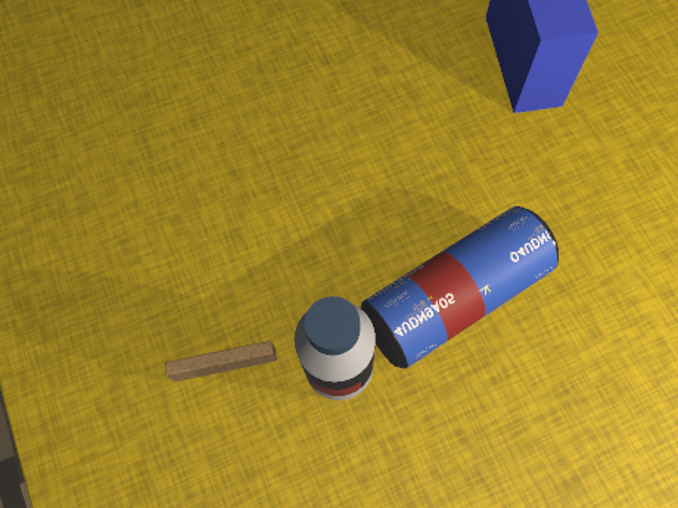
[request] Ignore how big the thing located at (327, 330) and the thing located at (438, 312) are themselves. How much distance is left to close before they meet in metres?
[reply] 0.006
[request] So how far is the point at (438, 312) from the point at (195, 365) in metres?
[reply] 0.163
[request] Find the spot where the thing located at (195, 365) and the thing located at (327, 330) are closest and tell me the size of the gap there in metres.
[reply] 0.019
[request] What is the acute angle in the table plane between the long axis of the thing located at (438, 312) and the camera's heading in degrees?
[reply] 62
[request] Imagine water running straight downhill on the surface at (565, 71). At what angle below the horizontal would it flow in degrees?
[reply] 90
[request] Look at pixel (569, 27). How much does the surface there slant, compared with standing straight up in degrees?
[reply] 90
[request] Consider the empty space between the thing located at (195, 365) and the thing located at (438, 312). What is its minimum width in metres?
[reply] 0.062
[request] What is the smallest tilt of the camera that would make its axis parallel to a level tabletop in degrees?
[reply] 66
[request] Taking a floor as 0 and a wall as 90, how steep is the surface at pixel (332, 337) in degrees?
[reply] 0
